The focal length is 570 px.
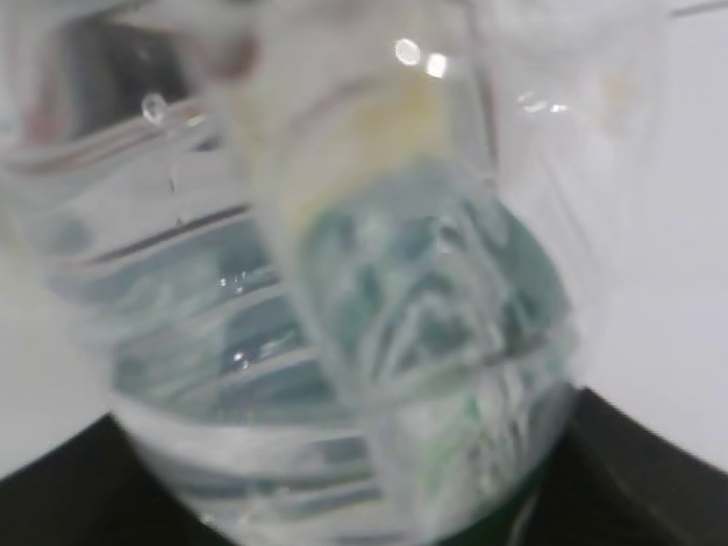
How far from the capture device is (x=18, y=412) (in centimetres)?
25.6

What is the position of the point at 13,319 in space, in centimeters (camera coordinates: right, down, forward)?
(-15.5, 2.0, 25.7)

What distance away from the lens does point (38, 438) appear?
262 mm

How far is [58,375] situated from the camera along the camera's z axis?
0.271m

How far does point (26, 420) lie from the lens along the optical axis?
0.258 meters

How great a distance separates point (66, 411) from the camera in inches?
10.71

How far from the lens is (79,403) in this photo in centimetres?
27.6

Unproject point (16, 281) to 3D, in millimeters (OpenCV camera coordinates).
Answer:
(-156, 4, 261)

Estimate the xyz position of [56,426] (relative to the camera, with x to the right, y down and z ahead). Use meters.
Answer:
(-0.141, 0.070, 0.268)

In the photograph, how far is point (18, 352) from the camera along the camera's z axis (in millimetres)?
258

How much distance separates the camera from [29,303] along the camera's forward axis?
0.865ft

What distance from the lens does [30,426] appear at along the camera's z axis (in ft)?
0.851
